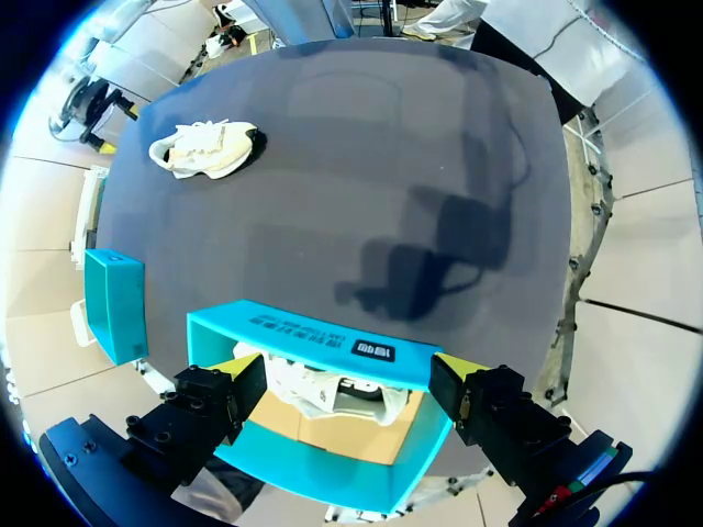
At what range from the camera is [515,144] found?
0.30 metres

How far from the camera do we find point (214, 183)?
0.42m

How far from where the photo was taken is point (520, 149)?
0.30m

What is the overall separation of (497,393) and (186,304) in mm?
580

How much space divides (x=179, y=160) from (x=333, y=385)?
50.2cm

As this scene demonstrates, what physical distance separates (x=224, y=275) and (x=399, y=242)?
335 mm

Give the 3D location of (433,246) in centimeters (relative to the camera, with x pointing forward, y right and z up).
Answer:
(34.2, 12.9, 3.5)

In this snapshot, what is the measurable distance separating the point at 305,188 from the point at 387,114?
0.658 feet

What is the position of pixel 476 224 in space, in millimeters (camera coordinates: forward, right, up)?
(327, 202, 71)

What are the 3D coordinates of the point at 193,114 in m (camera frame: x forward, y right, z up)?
(0.439, -0.444, 0.440)

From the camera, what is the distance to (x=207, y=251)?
42.3cm

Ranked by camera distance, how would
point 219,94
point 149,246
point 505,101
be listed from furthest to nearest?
1. point 149,246
2. point 219,94
3. point 505,101

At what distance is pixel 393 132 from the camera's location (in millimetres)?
346

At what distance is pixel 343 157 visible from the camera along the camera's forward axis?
0.36 metres

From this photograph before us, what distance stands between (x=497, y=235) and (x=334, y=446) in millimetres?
502

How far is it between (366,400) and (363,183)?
336 millimetres

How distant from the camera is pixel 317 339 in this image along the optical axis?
0.30 m

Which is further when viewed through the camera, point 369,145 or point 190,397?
point 369,145

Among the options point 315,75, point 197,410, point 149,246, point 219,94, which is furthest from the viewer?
point 149,246

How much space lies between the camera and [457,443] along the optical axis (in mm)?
336

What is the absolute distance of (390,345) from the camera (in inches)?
12.57

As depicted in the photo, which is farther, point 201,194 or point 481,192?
point 201,194

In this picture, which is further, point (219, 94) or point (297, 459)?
point (219, 94)
